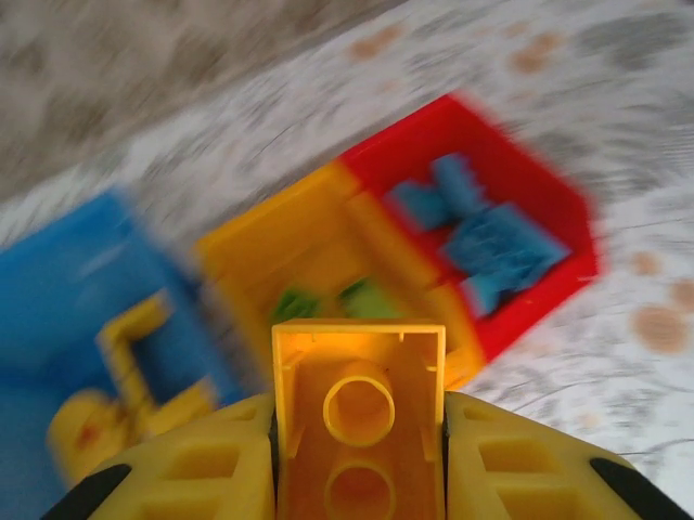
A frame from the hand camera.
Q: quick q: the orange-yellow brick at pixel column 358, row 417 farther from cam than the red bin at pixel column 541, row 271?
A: no
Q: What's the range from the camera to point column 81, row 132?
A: 45.0 cm
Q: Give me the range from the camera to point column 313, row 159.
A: 41.9 cm
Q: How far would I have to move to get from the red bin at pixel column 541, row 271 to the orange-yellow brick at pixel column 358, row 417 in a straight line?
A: 26.2 cm
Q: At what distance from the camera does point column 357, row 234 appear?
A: 32.6 cm
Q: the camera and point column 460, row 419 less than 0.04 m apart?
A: no
